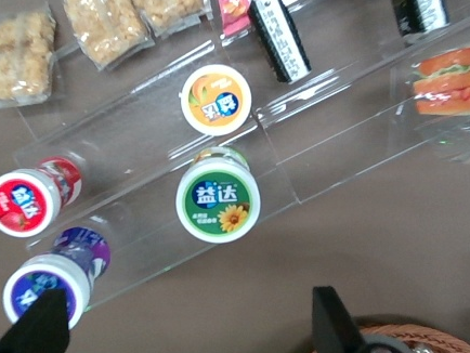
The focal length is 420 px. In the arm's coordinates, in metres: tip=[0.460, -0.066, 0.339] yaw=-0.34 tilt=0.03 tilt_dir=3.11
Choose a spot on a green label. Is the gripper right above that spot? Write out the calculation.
Green label: pixel (217, 200)
Spot straight below the gripper: (212, 204)
Error right in the image ~ 0.003 m
Error up in the image ~ 0.002 m
Image right, in the arm's axes = (cos(yaw), sin(yaw)) = (cos(-0.34), sin(-0.34)) = (0.943, -0.333)
Image up, in the arm's axes = (-sin(yaw), cos(yaw)) = (0.333, 0.943)
Move = error right * image right + error up * image up = 0.003 * (0.943, -0.333) + 0.002 * (0.333, 0.943) = (0.003, 0.001) m
New position = tip + move = (0.460, -0.066) + (0.003, 0.001) = (0.463, -0.065) m
Distance to move = sqrt(0.003**2 + 0.001**2) = 0.003 m
Lined up (within 0.02 m)? 0.003 < 0.02, so yes
